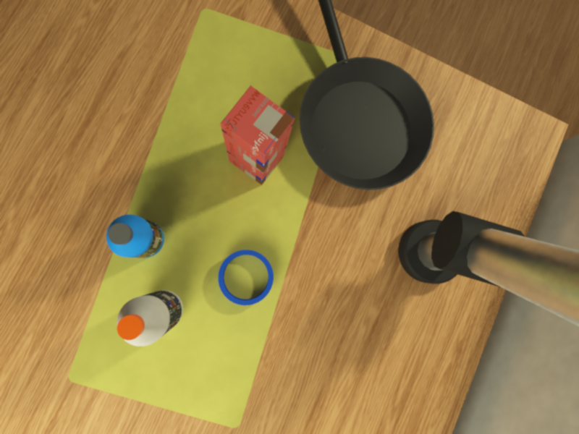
range offset the pan seen at (365, 118) behind the box seen at (256, 134) ... 222 millimetres
depth reading for the bottle seen at (149, 317) ... 528 millimetres
depth of the surface at (187, 3) ... 745 millimetres
viewer distance to the surface at (375, 375) ... 700 millimetres
camera range to the surface at (506, 275) ... 439 millimetres
lens-to-surface at (125, 233) distance ... 559 millimetres
the surface at (365, 148) depth ... 740 millimetres
camera depth of the surface at (417, 248) ... 696 millimetres
